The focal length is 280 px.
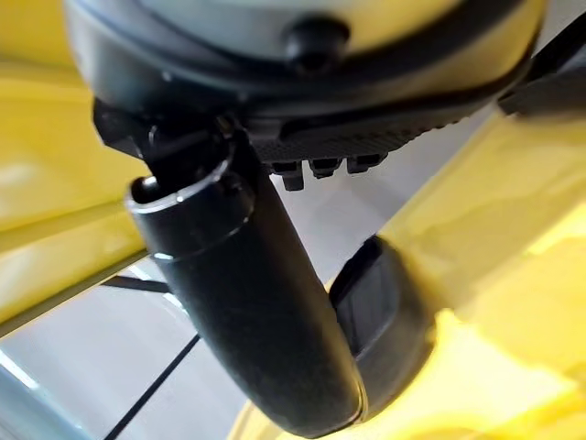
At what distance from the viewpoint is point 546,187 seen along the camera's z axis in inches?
8.54

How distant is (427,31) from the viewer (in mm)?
46

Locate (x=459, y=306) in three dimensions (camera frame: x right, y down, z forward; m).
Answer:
(0.128, 0.060, 0.213)

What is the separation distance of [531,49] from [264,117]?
5.3cm

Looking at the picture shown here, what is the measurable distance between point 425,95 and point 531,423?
0.518ft

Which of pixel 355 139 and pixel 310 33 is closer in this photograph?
pixel 310 33

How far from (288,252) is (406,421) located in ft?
0.619

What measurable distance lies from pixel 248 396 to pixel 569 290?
17.5 cm

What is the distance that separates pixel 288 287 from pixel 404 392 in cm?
19.3

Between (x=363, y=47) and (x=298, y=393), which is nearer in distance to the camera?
(x=363, y=47)

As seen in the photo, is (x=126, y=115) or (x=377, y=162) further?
(x=377, y=162)

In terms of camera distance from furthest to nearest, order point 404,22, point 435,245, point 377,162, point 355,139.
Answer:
point 435,245 → point 377,162 → point 355,139 → point 404,22

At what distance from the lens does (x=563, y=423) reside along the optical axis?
0.116 meters

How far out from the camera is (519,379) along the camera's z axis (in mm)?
142

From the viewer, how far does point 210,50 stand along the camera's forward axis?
0.158 feet

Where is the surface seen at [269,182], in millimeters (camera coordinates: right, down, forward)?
(-6, -12, 70)

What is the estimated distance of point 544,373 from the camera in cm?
13.2

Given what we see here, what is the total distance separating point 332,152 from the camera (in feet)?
0.268

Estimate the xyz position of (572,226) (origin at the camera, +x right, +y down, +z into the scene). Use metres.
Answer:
(0.174, -0.001, 0.171)

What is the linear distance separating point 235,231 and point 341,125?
0.114 feet

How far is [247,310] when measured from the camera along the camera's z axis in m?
0.070

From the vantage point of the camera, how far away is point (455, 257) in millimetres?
262

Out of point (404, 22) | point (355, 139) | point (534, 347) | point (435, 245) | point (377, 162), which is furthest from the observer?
point (435, 245)
